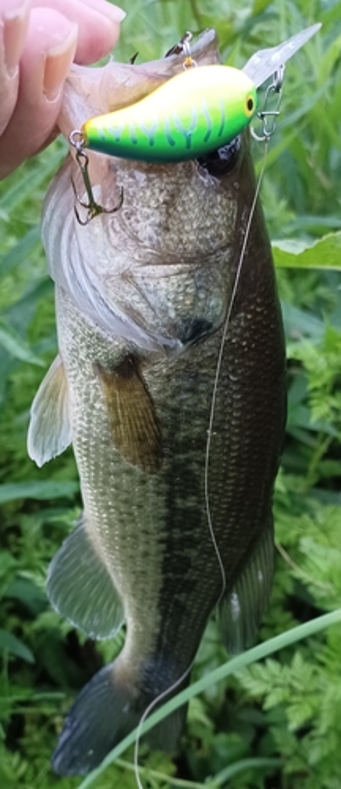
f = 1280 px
object width the fish: 7.4cm
